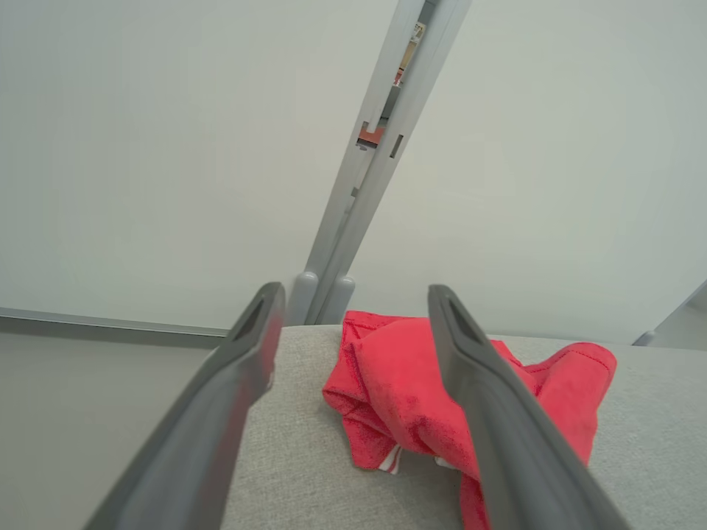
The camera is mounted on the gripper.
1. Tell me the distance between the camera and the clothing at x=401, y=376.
22.6 cm
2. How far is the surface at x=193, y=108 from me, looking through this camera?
43.5 cm
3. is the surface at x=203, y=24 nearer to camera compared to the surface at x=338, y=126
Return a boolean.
true
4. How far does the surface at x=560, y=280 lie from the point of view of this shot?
77.9 cm
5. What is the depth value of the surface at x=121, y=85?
40.3 cm
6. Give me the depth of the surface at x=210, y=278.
58.5 cm
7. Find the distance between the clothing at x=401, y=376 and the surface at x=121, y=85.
44.6 cm
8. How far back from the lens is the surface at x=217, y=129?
45.6 cm
